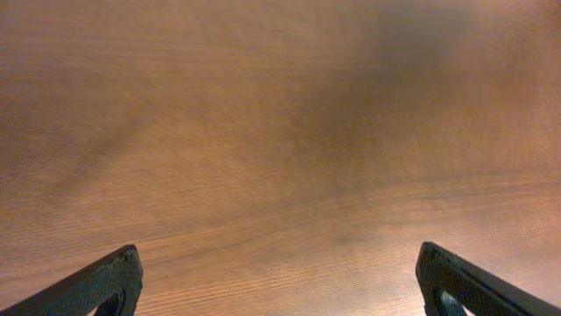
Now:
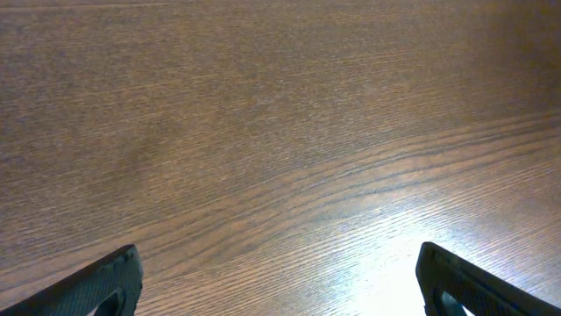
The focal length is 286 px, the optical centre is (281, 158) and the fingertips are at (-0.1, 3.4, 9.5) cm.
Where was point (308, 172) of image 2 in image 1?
[337, 201]
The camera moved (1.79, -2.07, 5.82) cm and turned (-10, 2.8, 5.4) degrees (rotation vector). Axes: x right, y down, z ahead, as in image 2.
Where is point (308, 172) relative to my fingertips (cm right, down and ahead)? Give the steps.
In image 1: (337, 201)
Lens distortion: small
With the camera's turn undone = (337, 201) rotated by (10, -2.8, -5.4) degrees = (324, 146)
Parallax in y = 146 - 172 = -26 px
Pixels from centre = 146 - 158 = -12 px
Depth = (focal length * move down - pixels from centre * move ahead) / parallax = (286 * (-2.07) - (-12) * 5.82) / (-26) = (-592.02 - (-69.84)) / (-26) = -522.18 / (-26) = 20.1 cm
Right of the camera = (x - centre x) * depth / focal length = (308 - 281) * 20.1 / 286 = 1.9 cm
Down from the camera = (y - centre y) * depth / focal length = (172 - 158) * 20.1 / 286 = 1.0 cm
From the fingertips = (right, down, depth) - fingertips = (1.9, 1.0, 20.1) - (-0.1, 3.4, 9.5) = (2.0, -2.4, 10.6) cm
If I closed now, would that point be between the fingertips? no
